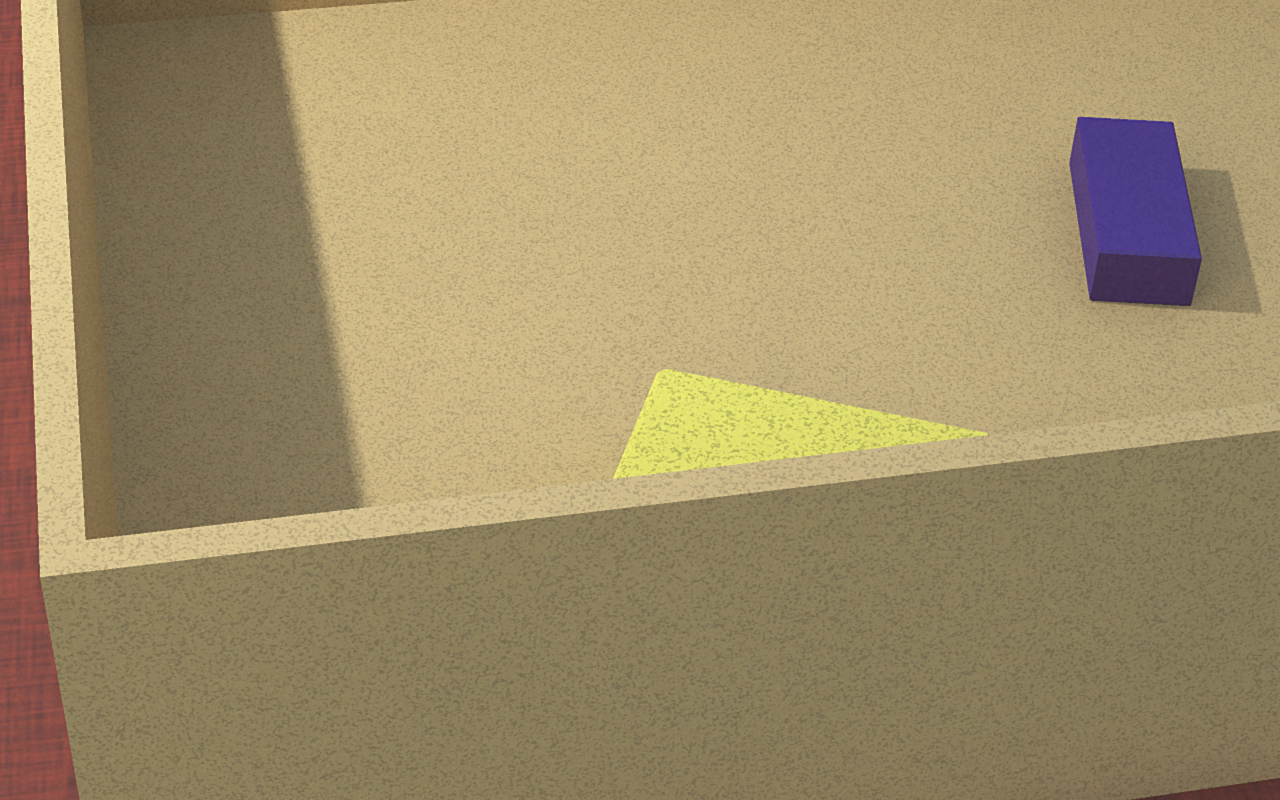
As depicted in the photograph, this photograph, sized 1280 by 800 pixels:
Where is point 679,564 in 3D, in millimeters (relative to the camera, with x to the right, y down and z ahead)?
(8, 35, 513)

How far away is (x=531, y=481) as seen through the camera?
67.6 cm

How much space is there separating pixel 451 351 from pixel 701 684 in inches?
8.12

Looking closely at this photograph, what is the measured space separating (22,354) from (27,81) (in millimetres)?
128

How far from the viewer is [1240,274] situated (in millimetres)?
760

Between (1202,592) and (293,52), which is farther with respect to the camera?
(293,52)

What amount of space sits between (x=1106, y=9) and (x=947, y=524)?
1.328 ft

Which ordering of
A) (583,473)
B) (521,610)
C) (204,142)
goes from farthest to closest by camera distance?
(204,142) → (583,473) → (521,610)

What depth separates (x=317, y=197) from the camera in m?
0.774

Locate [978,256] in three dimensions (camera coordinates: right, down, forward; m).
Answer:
(0.106, -0.045, 0.762)

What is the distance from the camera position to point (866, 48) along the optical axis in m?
0.851

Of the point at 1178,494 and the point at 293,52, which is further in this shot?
the point at 293,52

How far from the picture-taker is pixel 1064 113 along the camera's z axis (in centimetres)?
82.5

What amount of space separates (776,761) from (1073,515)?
0.303ft

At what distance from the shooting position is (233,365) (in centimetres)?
71.0

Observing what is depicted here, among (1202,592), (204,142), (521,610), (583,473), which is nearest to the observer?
(521,610)

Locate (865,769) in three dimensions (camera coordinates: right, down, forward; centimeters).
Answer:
(5.3, 8.7, 57.1)

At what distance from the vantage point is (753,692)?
21.46 inches

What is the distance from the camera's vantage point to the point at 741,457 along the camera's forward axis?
0.635 m

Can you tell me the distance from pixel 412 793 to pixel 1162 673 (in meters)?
0.177

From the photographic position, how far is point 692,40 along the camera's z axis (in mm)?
851

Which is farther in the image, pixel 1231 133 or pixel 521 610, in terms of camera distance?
pixel 1231 133

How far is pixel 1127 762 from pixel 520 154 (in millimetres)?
308
